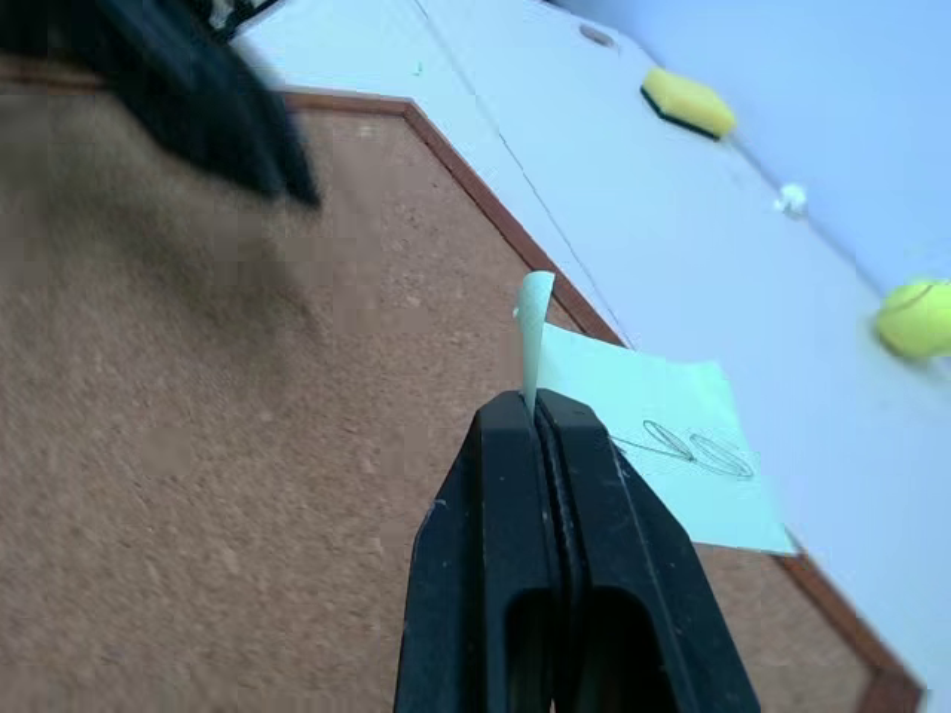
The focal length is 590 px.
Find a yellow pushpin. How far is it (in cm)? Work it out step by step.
Pixel: (913, 323)
Edge pixels: (913, 284), (913, 358)
Size in the image = 358 - 284 = 74 px
Physical size ≈ 5.8 cm
Distance = focal length · physical size / size in the image = 590 · 5.8 / 74 = 46.2 cm
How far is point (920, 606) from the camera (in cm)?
26.9
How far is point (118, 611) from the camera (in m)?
0.13
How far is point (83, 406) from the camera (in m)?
0.16
